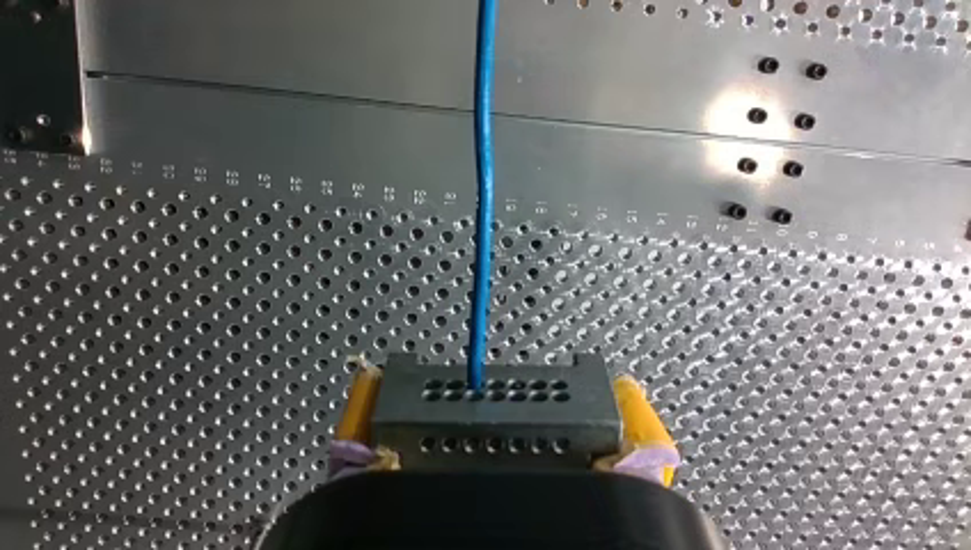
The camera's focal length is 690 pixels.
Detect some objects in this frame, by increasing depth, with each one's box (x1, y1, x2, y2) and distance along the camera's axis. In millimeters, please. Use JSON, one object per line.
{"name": "black metal plate", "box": [0, 0, 85, 154], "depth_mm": 424}
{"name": "black screw", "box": [7, 126, 32, 144], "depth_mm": 427}

